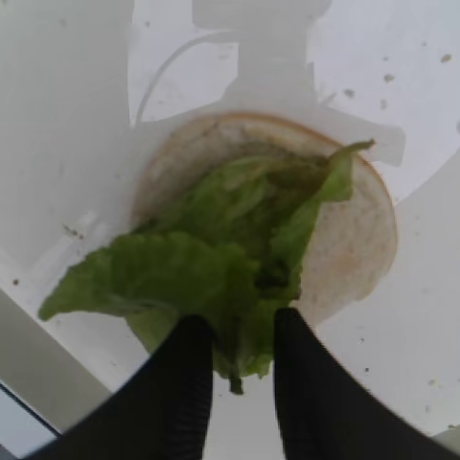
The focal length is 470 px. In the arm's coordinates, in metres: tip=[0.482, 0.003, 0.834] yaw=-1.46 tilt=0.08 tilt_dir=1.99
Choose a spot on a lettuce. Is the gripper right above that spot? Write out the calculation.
Lettuce: at (214, 260)
Where the gripper would land: (254, 244)
Gap right in the image ≈ -0.007 m
Gap up in the image ≈ 0.024 m (measured parallel to the ground, though from here the point appears below the landing spot)
Image right, in the arm's axes = (cos(yaw), sin(yaw)) = (cos(-1.46), sin(-1.46)) = (0.111, -0.994)
Image up, in the arm's axes = (-sin(yaw), cos(yaw)) = (0.994, 0.111)
Move = gap right * image right + gap up * image up = -0.007 * (0.111, -0.994) + 0.024 * (0.994, 0.111) = (0.023, 0.010) m
Goal = tip + move = (0.482, 0.003) + (0.023, 0.010) = (0.505, 0.013) m
Length of the move = sqrt(0.023^2 + 0.010^2) = 0.025 m
Lined up (within 0.02 m)? 0.025 >= 0.02, so no
